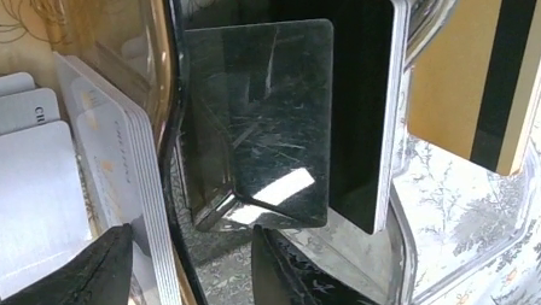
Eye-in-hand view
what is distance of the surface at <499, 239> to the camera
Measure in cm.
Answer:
40.0 centimeters
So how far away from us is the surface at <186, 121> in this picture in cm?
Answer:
18.3 centimeters
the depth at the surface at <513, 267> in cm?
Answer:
44.0 centimeters
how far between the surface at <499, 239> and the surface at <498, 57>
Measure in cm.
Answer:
22.2 centimeters
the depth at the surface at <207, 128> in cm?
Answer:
18.4 centimeters
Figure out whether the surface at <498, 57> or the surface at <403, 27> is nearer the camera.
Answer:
the surface at <403, 27>
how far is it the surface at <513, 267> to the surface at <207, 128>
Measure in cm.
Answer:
35.0 centimeters
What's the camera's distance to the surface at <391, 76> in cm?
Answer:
16.0 centimeters
